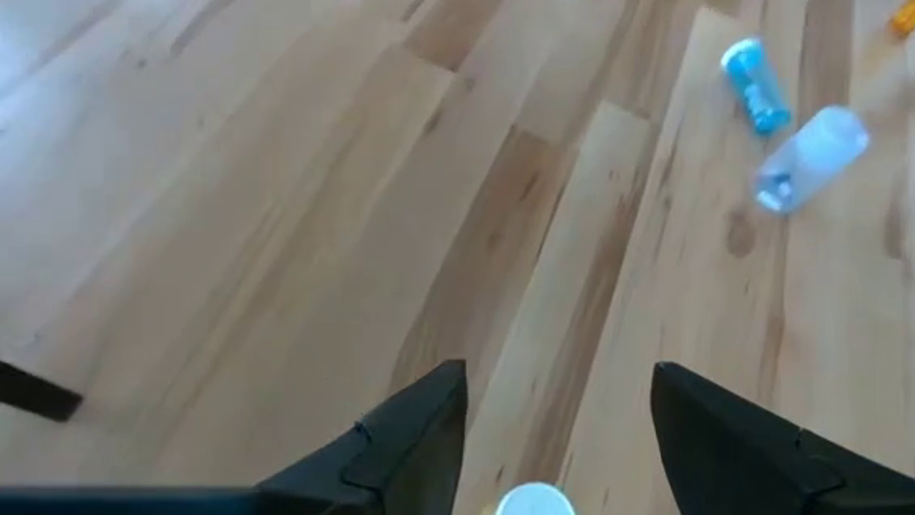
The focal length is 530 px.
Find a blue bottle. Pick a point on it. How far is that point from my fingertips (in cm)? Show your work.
Where the fingertips would meet: at (570, 388), depth ≈ 11.0 cm
Blue bottle: at (742, 63), depth ≈ 36.1 cm
Forward = object depth − fingertip depth = 36.1 − 11.0 = 25.1 cm
Right of the fingertips ≈ 14.3 cm
Down from the fingertips ≈ -18.0 cm
Total distance = √(forward² + right² + down²) = √(25.1² + 14.3² + (-18.0)²) = 34.0 cm
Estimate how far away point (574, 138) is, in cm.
32.0
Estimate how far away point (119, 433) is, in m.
0.20
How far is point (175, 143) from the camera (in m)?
0.26
